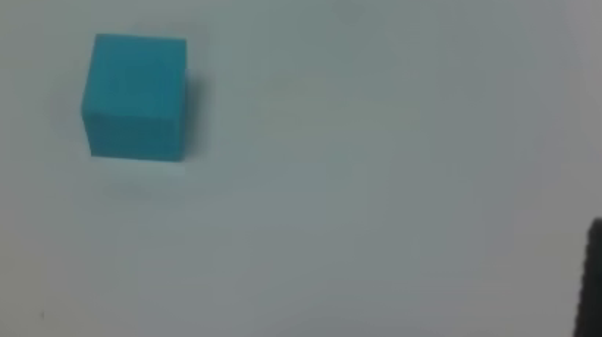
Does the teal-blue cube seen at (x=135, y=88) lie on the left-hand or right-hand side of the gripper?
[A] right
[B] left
B
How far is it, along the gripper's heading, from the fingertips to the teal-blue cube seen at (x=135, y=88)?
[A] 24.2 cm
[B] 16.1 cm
A
